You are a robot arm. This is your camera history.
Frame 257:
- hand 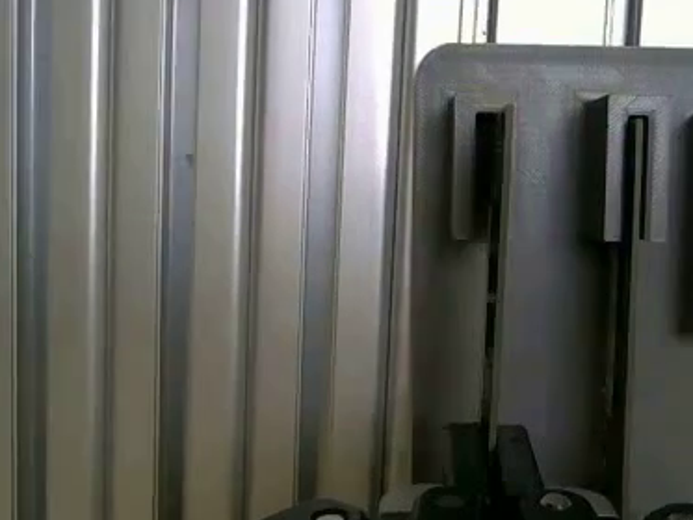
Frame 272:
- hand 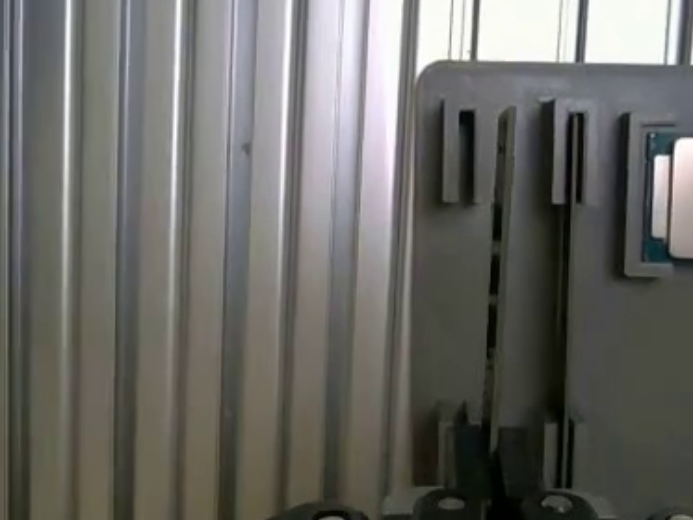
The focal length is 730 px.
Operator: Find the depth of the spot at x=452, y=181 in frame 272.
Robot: From where the picture was taken, the spot at x=452, y=181 in frame 272 is about 23.9 cm away.
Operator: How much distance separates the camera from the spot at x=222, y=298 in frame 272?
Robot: In camera coordinates, the spot at x=222, y=298 in frame 272 has a depth of 27.9 cm.
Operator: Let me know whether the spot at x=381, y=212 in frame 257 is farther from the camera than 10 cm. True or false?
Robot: true
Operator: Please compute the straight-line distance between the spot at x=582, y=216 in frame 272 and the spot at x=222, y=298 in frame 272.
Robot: The distance from the spot at x=582, y=216 in frame 272 to the spot at x=222, y=298 in frame 272 is 13.6 cm.
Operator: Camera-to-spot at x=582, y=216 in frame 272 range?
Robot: The camera is separated from the spot at x=582, y=216 in frame 272 by 25.5 cm.
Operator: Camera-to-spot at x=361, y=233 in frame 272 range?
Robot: Relative to the camera, the spot at x=361, y=233 in frame 272 sits at a depth of 27.2 cm.
